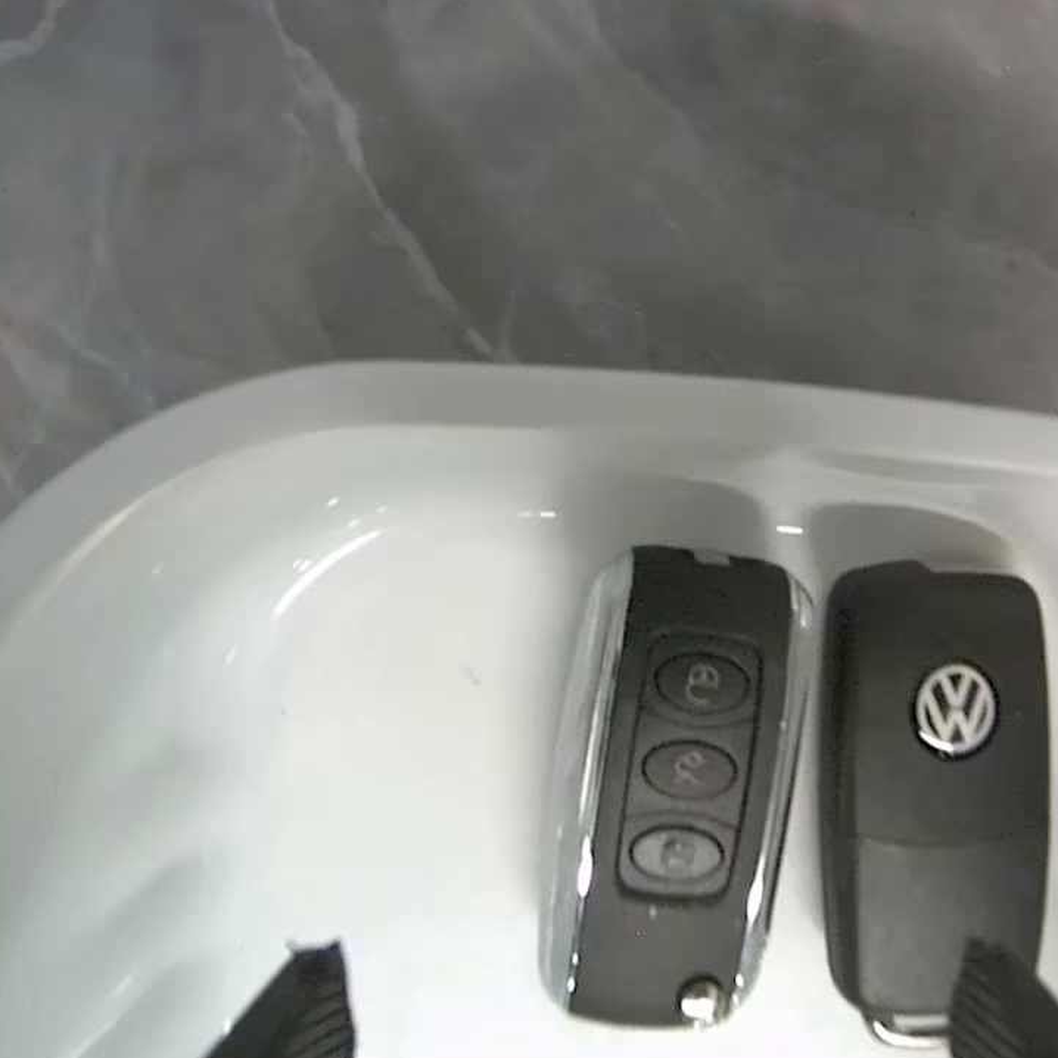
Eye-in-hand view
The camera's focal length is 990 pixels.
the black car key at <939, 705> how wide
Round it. 3 cm
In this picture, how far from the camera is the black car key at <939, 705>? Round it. 14 cm
